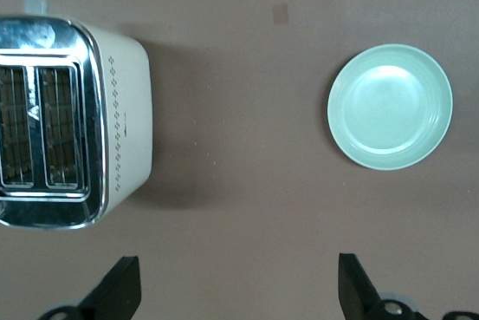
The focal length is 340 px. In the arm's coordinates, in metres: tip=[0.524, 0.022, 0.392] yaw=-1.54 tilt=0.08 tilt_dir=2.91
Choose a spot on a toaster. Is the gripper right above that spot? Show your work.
Toaster: pixel (67, 99)
Where the gripper would land: (261, 131)
Error right in the picture ≈ -0.228 m
Error up in the picture ≈ 0.068 m
Picture right, in the arm's axes = (cos(yaw), sin(yaw)) = (cos(-1.54), sin(-1.54)) = (0.031, -1.000)
Picture up, in the arm's axes = (-sin(yaw), cos(yaw)) = (1.000, 0.031)
Move = error right × picture right + error up × picture up = -0.228 × (0.031, -1.000) + 0.068 × (1.000, 0.031) = (0.061, 0.230) m
New position = tip + move = (0.524, 0.022) + (0.061, 0.230) = (0.585, 0.252) m
Distance to move = √(0.061² + 0.230²) = 0.238 m
Lined up (within 0.02 m)? 0.238 ≥ 0.02, so no
